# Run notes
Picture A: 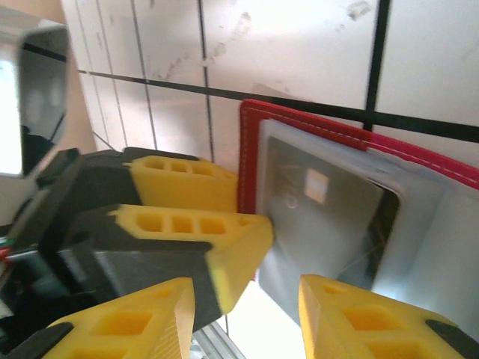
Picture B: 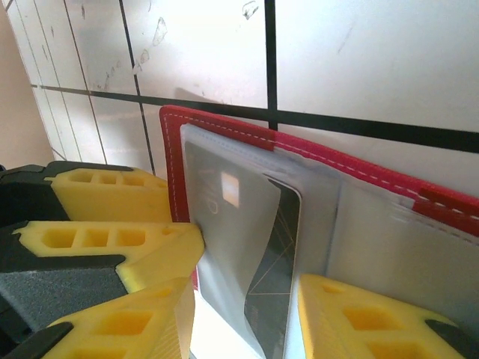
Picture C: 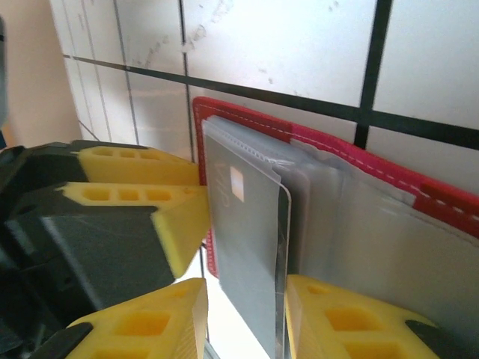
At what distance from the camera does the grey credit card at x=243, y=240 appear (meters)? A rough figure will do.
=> 0.11
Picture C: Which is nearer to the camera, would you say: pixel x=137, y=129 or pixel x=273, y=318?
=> pixel x=273, y=318
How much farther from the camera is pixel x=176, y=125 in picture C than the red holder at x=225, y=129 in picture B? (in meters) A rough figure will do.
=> 0.07
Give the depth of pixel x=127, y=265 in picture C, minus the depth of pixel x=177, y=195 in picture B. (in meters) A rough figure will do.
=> -0.02
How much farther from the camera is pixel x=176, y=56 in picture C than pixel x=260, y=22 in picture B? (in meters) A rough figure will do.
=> 0.07
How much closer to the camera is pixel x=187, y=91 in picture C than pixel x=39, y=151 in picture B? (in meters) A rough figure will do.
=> 0.36
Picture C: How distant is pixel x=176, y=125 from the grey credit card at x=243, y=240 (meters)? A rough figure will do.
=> 0.09
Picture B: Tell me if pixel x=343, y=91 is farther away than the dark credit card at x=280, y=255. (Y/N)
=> N
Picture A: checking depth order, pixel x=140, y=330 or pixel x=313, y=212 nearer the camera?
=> pixel x=140, y=330
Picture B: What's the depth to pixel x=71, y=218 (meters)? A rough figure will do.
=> 0.14
